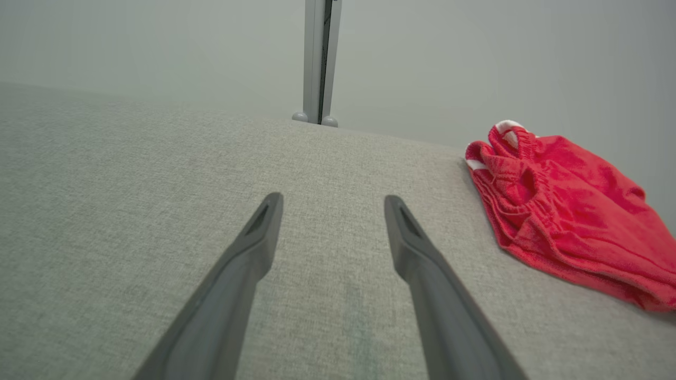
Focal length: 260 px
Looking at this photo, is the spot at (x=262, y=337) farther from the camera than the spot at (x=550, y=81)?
No

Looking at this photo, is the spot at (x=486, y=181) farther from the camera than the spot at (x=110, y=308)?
Yes

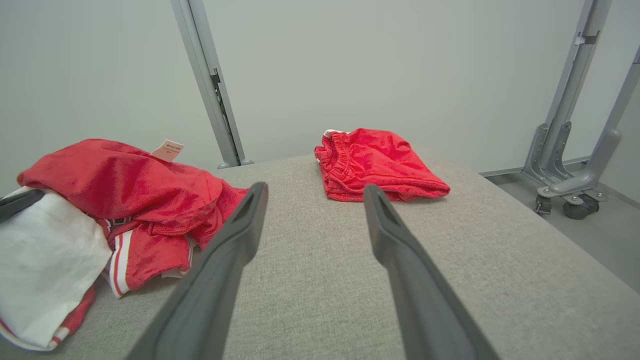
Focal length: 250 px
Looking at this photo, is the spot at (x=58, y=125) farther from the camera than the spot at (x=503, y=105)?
No

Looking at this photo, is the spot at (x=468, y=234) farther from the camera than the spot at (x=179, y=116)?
No

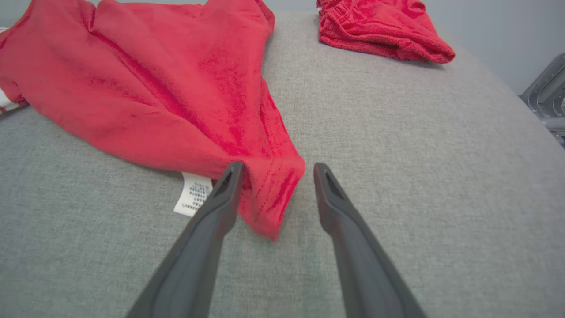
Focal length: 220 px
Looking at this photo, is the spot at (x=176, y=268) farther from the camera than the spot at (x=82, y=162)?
No

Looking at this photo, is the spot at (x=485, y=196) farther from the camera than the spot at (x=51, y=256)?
Yes

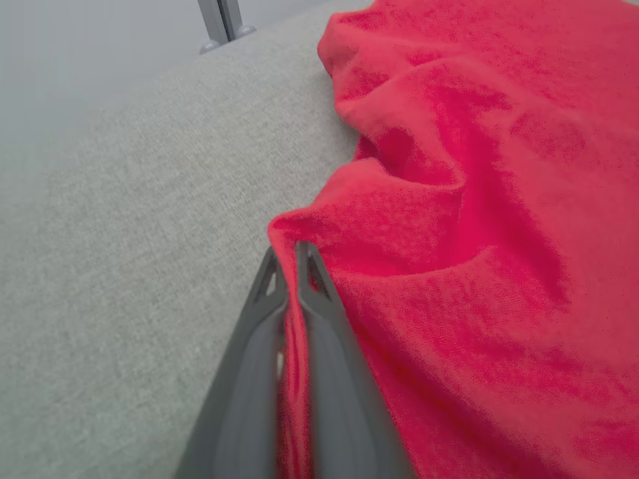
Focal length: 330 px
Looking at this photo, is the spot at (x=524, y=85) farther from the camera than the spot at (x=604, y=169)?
Yes

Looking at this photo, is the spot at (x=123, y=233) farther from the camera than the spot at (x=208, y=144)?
No

